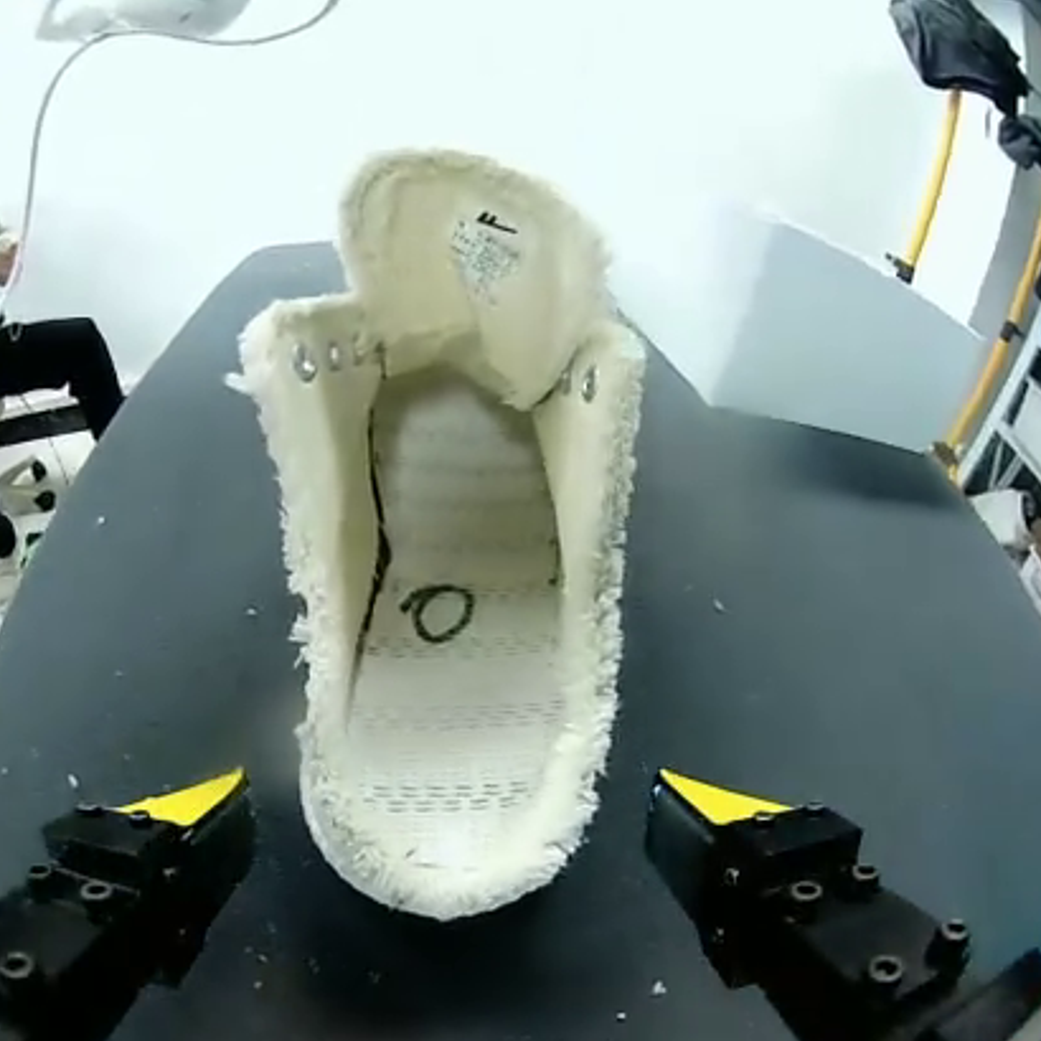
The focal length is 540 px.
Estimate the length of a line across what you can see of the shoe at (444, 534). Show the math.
True size ≈ 7.8 cm
Edges: (283, 521), (622, 550)
Size in the image = √((622 − 283)² + (550 − 521)²) = 340 px
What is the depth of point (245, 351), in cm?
11.2
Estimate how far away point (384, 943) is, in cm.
11.9
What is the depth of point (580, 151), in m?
0.986
